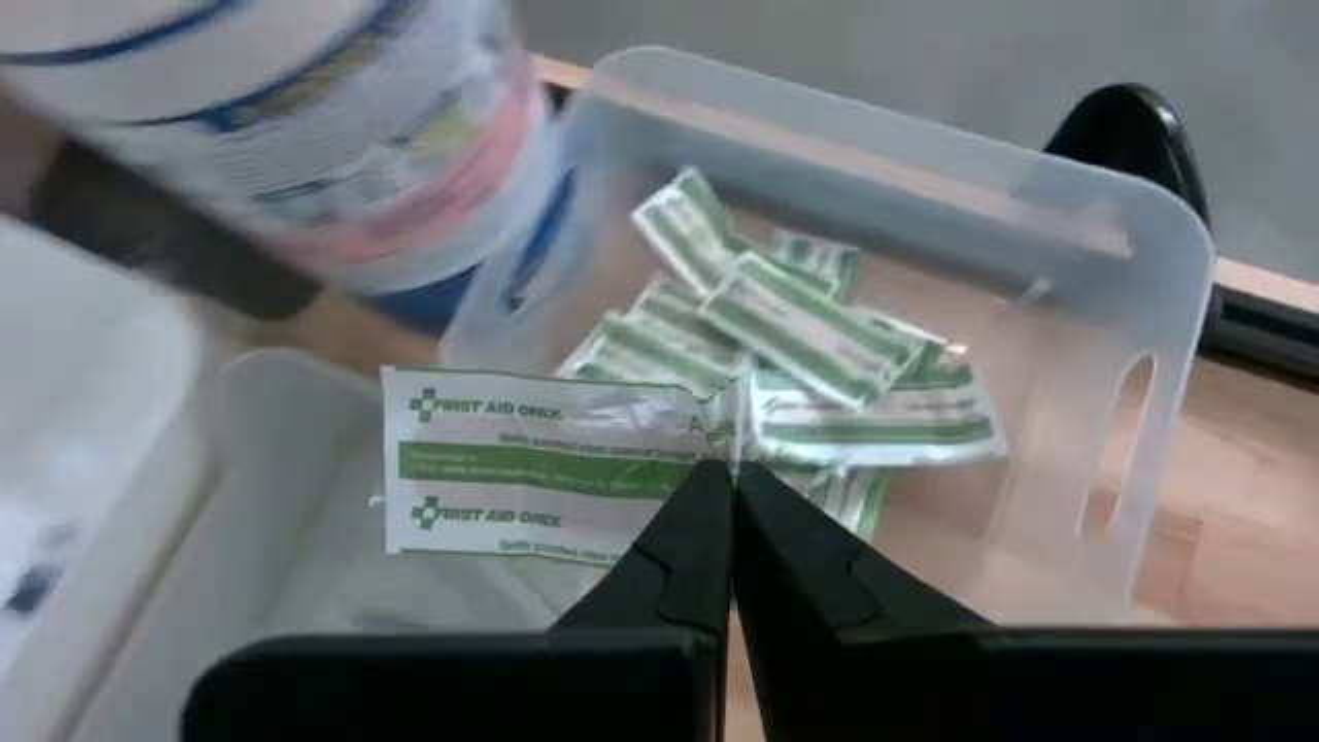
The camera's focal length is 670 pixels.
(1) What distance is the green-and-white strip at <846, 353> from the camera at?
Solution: It's roughly 23.7 cm from the lens.
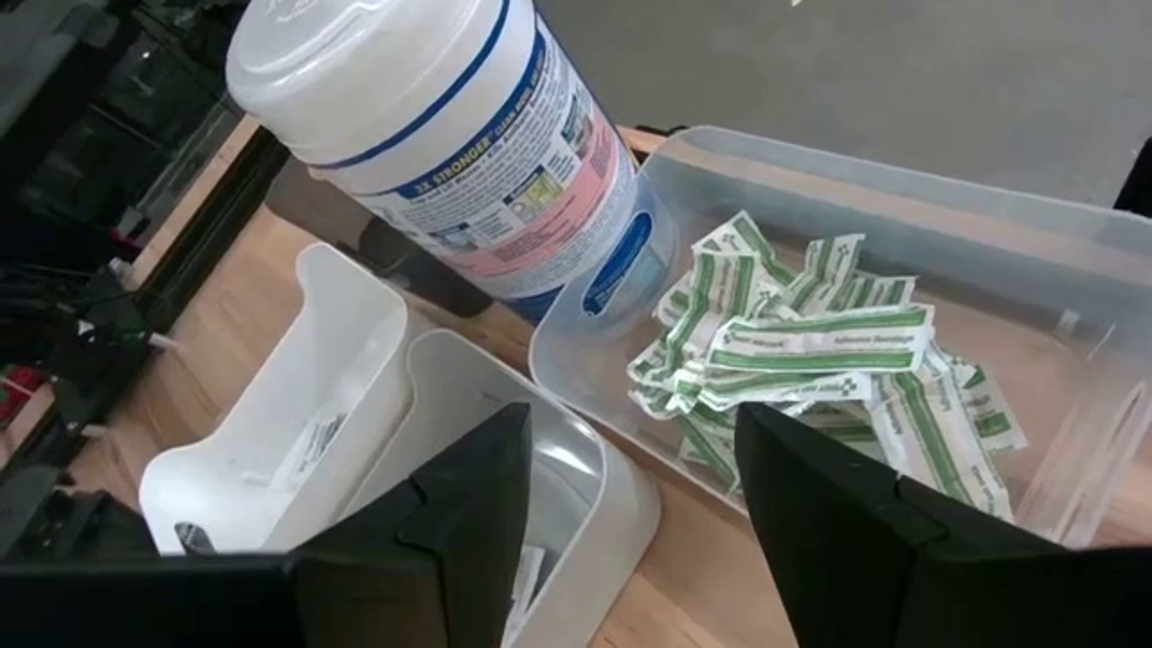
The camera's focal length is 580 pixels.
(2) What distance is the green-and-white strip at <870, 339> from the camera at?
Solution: It's roughly 21.1 cm from the lens.
